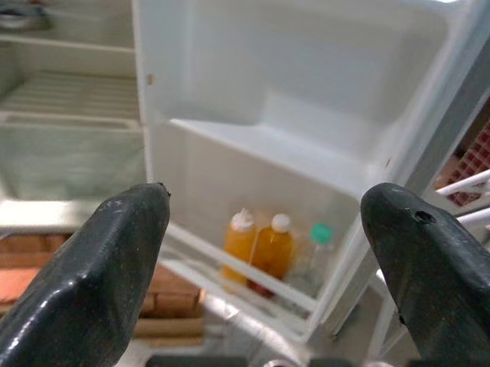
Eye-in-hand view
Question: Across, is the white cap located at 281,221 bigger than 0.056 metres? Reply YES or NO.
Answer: NO

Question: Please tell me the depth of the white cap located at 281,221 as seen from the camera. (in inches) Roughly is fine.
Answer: Around 20 inches.

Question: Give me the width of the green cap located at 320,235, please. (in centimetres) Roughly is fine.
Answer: I'd put it at 3 centimetres.

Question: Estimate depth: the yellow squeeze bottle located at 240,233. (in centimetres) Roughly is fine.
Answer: 53 centimetres or so.

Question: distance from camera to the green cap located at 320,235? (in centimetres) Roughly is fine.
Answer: Looks like 48 centimetres.

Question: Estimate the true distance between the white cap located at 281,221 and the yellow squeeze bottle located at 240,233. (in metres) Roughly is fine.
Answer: Around 0.08 metres.

